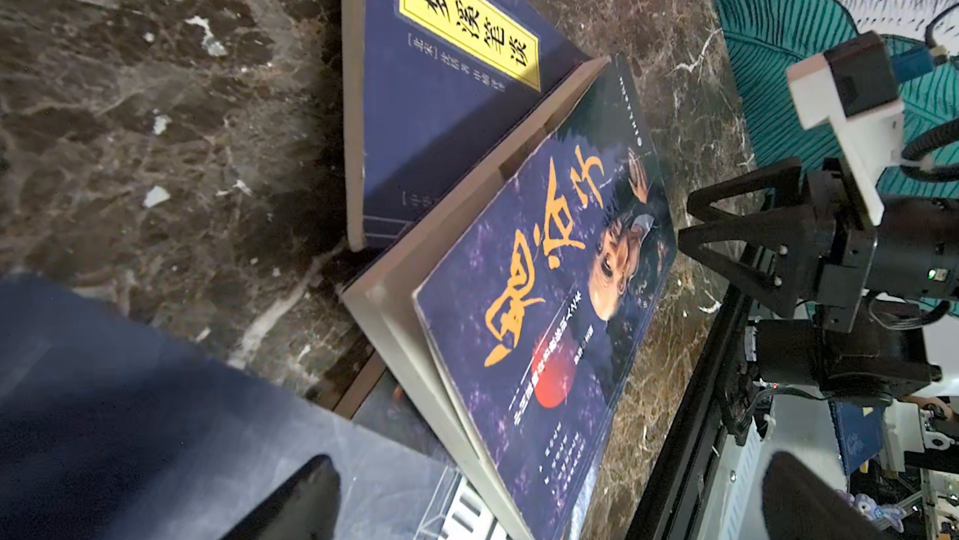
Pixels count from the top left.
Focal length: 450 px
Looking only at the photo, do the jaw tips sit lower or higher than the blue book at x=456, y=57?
Lower

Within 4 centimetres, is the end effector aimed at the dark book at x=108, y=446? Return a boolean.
False

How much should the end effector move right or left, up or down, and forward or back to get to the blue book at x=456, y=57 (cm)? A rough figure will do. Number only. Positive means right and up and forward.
(-4, 6, 14)

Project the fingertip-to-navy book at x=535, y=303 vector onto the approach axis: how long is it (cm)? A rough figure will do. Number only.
9

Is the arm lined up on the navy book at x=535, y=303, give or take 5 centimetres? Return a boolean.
True

